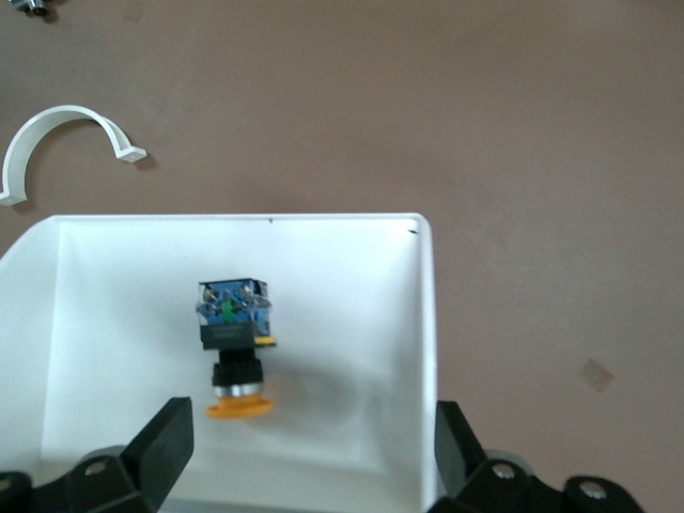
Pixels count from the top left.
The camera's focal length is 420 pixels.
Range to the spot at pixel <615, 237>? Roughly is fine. 44cm
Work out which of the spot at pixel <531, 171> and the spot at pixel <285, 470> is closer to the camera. the spot at pixel <285, 470>
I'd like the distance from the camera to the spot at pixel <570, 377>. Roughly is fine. 43cm
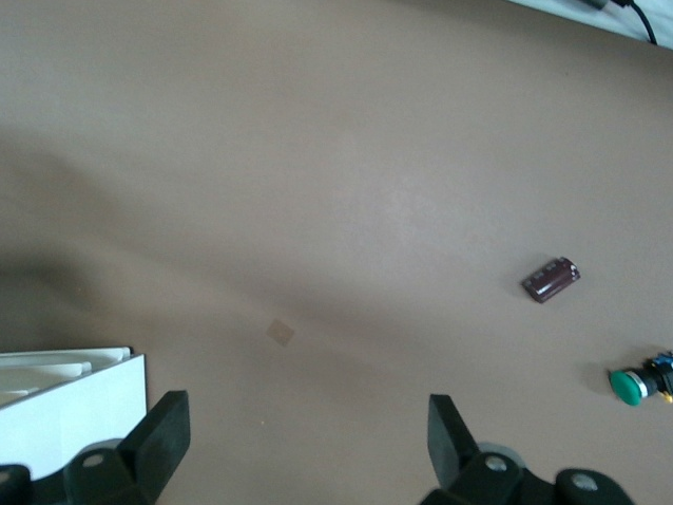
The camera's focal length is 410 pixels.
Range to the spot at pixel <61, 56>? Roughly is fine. 53cm
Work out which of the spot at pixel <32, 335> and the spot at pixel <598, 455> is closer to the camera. the spot at pixel <598, 455>
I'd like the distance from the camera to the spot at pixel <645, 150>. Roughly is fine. 45cm
